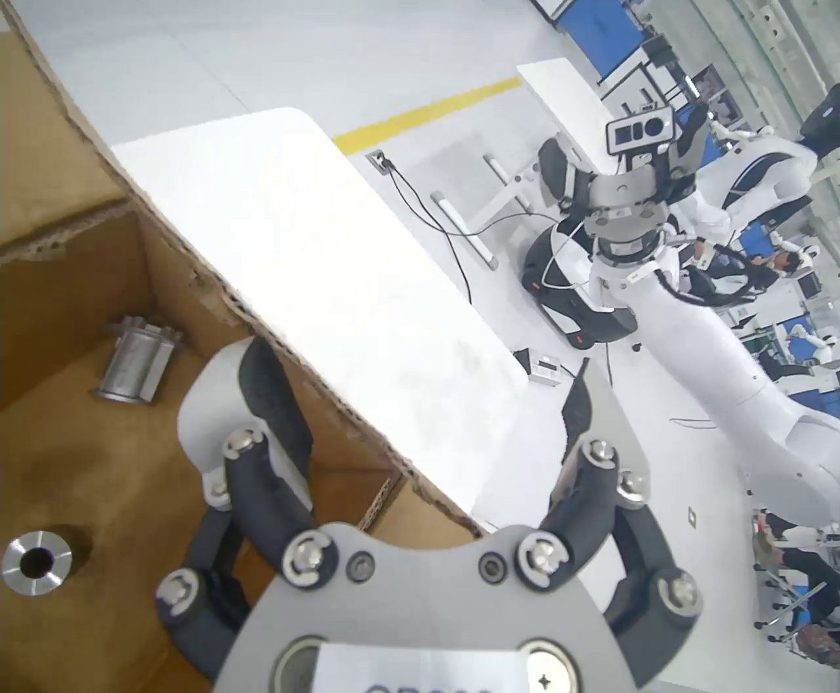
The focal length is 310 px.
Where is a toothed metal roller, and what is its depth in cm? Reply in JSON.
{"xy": [136, 362], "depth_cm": 22.8}
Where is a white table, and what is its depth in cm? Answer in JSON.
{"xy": [295, 229], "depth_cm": 39.5}
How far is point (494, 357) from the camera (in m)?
0.530
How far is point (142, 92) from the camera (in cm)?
91.8
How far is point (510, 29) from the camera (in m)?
3.062
